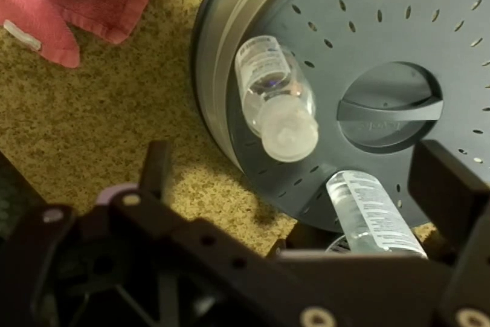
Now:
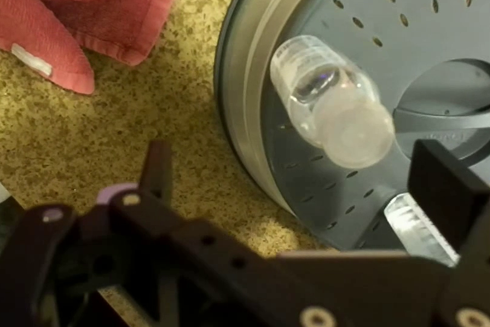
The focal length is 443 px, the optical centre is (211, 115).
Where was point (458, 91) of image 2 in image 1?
[395, 88]
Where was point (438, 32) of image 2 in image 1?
[381, 38]
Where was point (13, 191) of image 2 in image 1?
[3, 149]
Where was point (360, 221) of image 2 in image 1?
[306, 191]
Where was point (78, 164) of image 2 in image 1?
[63, 128]
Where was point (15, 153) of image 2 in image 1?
[5, 115]
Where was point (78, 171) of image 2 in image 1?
[63, 134]
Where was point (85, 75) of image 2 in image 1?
[71, 51]
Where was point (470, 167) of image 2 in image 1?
[400, 152]
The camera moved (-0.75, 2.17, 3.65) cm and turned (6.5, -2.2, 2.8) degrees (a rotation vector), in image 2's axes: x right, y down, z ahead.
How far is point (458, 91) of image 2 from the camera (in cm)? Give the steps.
Match in image 1: (395, 88)
Lens distortion: small
With the camera's turn undone = (395, 88) rotated by (-6.5, 2.2, -2.8) degrees = (415, 129)
Disparity in x = 415 − 458 = -43 px
Pixels from centre = 415 − 211 = 204 px
Depth = (focal length × move right − pixels from centre × move ahead) ÷ disparity = (443 × (-0.75) − 204 × 3.65) ÷ (-43) = (-332.25 − 744.6) ÷ (-43) = -1076.85 ÷ (-43) = 25.0 cm
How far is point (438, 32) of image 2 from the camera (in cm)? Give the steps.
Match in image 1: (381, 38)
Lens distortion: small
With the camera's turn undone = (381, 38) rotated by (-6.5, 2.2, -2.8) degrees = (395, 80)
Disparity in y = 80 − 32 = 48 px
Pixels from centre = 80 − 115 = -35 px
Depth = (focal length × move down − pixels from centre × move ahead) ÷ disparity = (443 × 2.17 − (-35) × 3.65) ÷ 48 = (961.31 − (-127.75)) ÷ 48 = 1089.06 ÷ 48 = 22.7 cm
